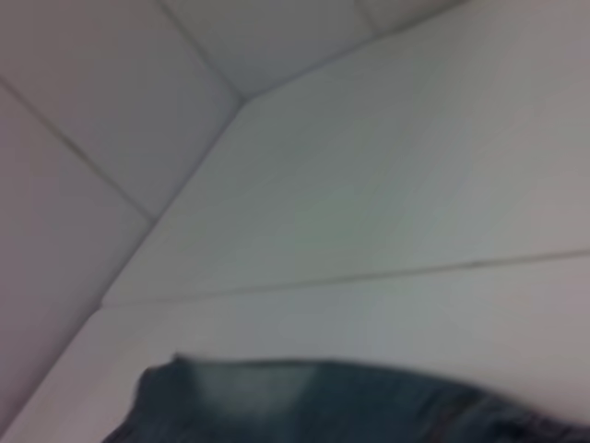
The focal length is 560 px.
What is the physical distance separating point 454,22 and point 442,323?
56.3 cm

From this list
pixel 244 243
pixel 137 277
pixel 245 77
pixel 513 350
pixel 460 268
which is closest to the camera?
pixel 513 350

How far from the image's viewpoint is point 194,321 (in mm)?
715

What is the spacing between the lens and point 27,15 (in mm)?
889

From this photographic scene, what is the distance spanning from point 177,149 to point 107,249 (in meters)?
0.240

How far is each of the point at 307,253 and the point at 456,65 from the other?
1.062 ft

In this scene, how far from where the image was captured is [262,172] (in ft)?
3.026

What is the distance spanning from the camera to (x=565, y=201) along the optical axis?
0.449 m

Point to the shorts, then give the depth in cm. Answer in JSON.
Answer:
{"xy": [304, 401], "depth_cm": 47.4}

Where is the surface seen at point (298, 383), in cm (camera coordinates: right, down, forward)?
(-0.2, 14.2, 49.7)

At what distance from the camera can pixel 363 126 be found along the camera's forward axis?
2.603 ft

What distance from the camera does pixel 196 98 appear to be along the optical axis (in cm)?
112.1

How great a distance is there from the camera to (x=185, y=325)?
2.367 feet

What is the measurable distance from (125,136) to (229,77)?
0.871 ft

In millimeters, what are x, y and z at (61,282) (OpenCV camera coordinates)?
(-393, 98, 924)

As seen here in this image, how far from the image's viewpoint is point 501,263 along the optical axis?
1.465 feet

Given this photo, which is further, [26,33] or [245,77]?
[245,77]

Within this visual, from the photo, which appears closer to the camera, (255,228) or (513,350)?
(513,350)
